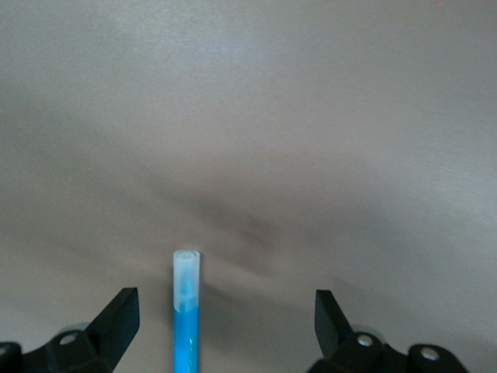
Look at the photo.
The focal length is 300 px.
Query: on the wrist cam picture how far up or down is the marker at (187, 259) from where the fingers aim
Answer in cm.
Result: 1.4 centimetres up
Query: Do I correct left or right to get aligned with the marker?
Result: Left
Query: how far away is the marker from the camera in this shot
Answer in cm.
Result: 18.2 centimetres
